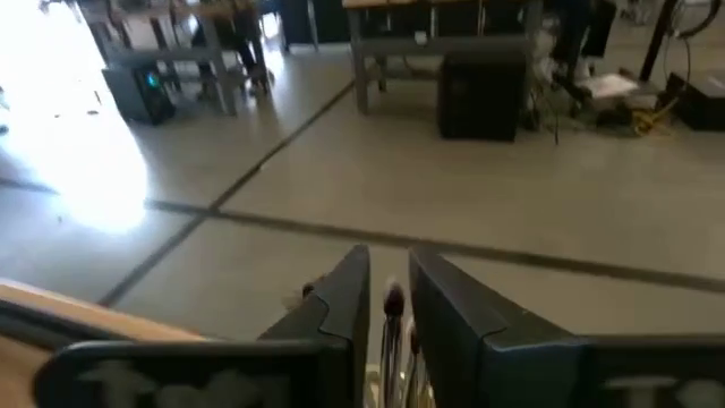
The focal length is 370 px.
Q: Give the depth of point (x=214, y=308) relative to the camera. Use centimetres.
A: Approximately 138.8 cm.
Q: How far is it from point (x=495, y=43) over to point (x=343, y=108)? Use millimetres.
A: Estimated: 1245 mm.
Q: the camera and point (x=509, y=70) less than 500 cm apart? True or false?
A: true
